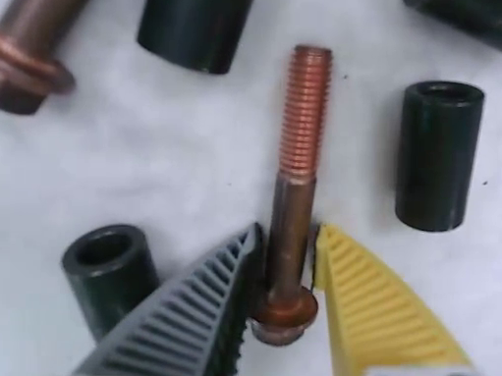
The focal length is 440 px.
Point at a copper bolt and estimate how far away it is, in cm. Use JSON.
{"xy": [287, 307], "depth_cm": 12.2}
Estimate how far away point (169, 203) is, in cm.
11.6
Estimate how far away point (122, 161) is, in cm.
10.9
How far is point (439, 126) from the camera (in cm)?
10.2
